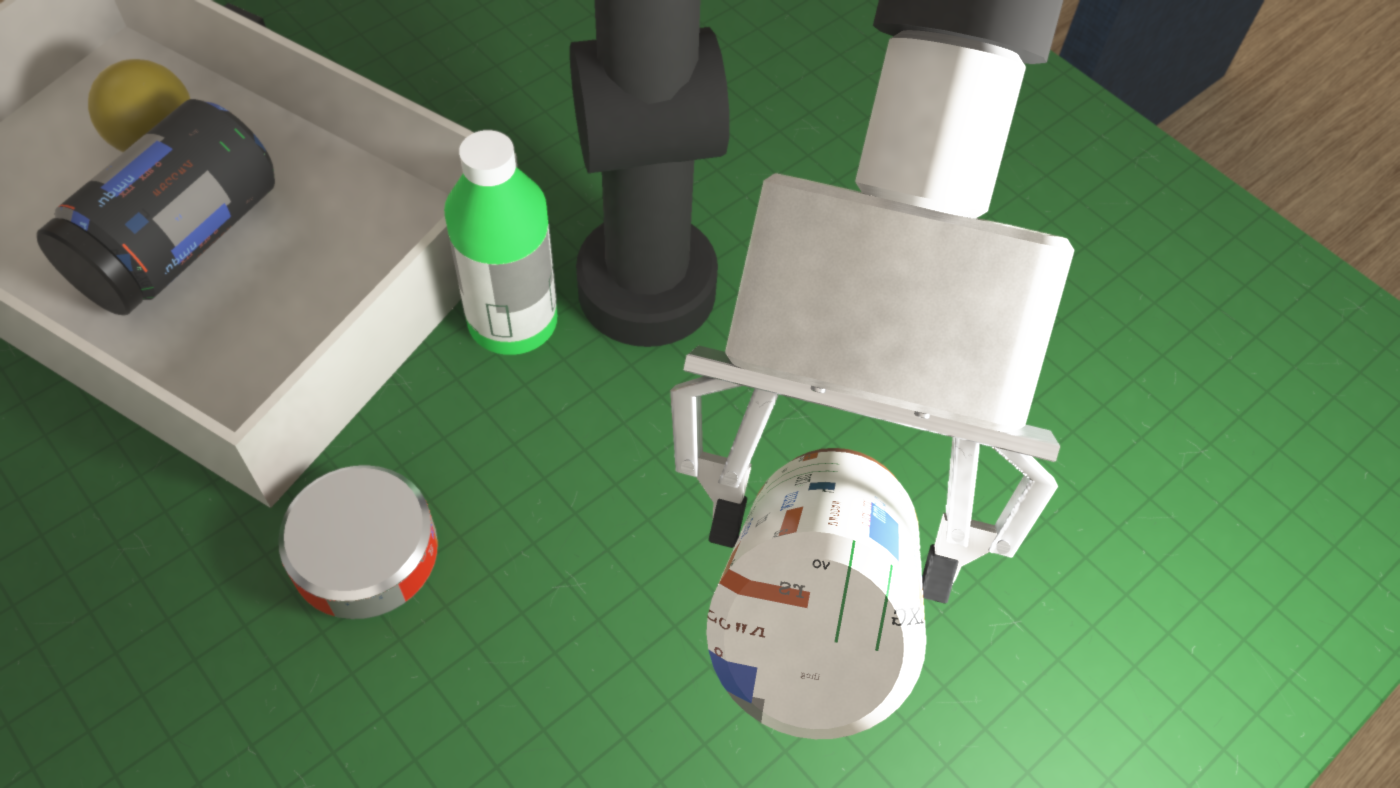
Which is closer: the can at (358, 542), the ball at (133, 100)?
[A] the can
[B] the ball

[A]

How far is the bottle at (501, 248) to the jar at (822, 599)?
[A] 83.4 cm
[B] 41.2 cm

[B]

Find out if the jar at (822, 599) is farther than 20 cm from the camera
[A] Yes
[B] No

[A]

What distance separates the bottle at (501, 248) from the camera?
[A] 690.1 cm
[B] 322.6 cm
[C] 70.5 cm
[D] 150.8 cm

[C]

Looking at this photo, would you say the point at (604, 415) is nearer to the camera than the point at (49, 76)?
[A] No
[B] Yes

[B]

